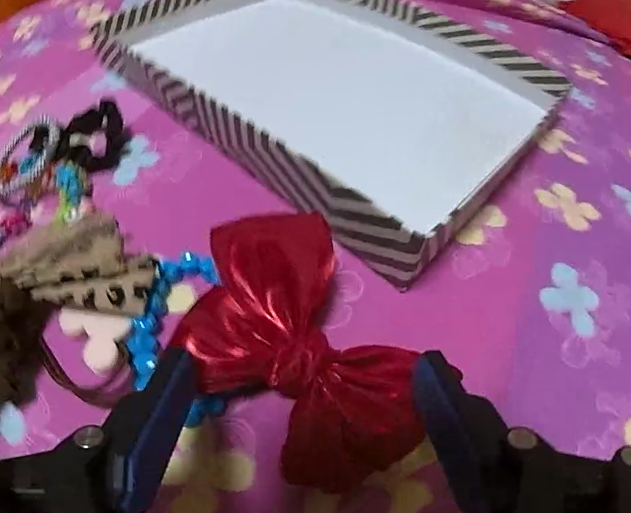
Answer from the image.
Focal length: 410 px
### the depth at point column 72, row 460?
About 6.2 centimeters.

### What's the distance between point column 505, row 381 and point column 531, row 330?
About 2.9 centimeters.

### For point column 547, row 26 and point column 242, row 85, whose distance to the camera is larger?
Point column 547, row 26.

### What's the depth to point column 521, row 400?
About 14.2 centimeters.

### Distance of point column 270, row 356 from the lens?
About 13.4 centimeters.

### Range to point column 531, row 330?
About 16.1 centimeters.

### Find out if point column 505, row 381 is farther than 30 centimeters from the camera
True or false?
False.

